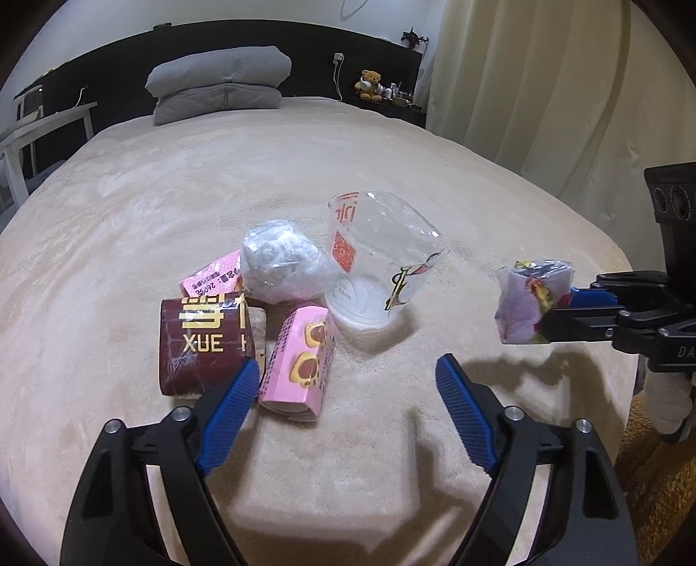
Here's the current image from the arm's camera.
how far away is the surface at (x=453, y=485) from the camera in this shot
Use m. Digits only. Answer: 0.107
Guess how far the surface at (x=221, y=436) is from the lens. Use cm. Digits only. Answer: 7.0
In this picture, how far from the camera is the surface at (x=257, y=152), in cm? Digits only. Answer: 40.4
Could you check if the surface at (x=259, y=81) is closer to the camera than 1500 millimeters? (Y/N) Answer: Y
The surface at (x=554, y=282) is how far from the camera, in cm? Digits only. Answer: 10.6
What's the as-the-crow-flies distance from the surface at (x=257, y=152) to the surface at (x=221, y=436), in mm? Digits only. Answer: 457
